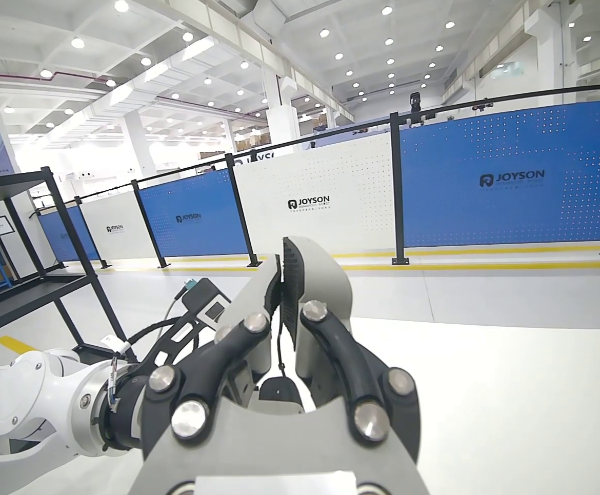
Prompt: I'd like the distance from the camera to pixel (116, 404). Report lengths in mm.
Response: It's 193 millimeters away.

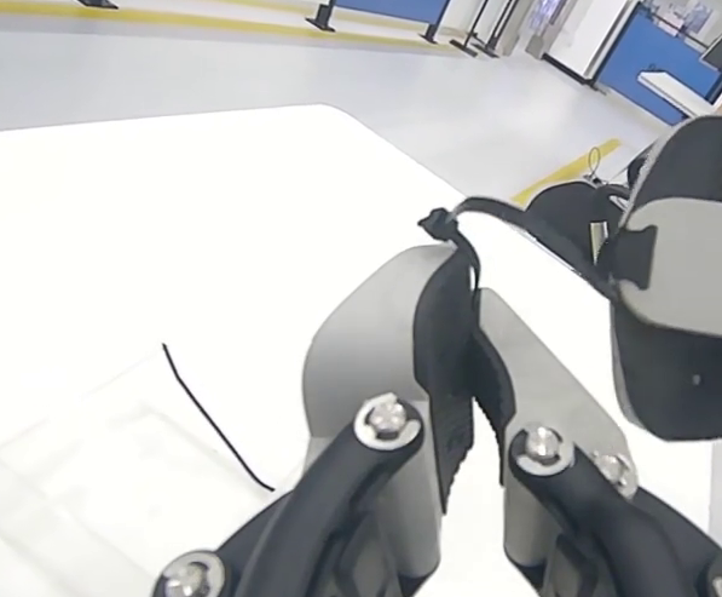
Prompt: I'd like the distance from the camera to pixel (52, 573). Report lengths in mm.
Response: It's 252 millimeters away.

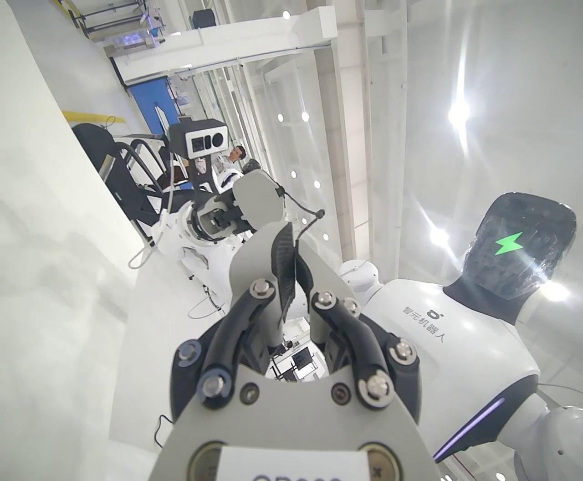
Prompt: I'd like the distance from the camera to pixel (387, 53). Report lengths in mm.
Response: It's 3375 millimeters away.

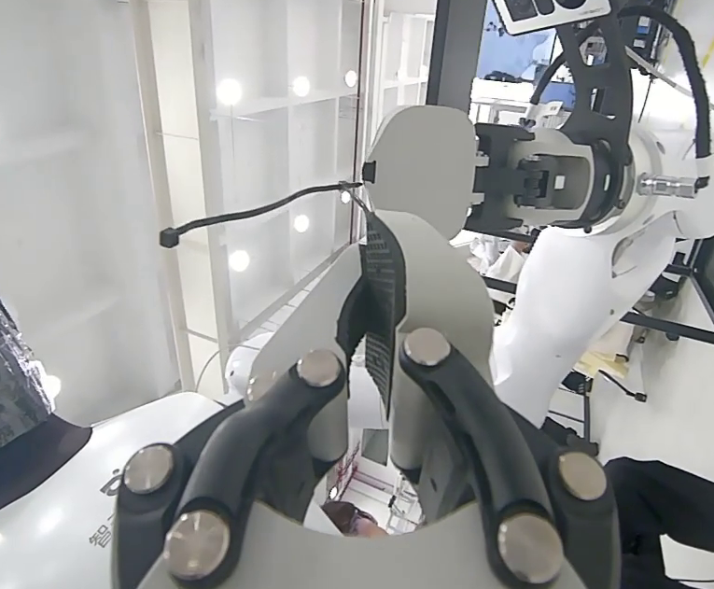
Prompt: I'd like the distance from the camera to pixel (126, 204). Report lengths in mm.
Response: It's 3442 millimeters away.

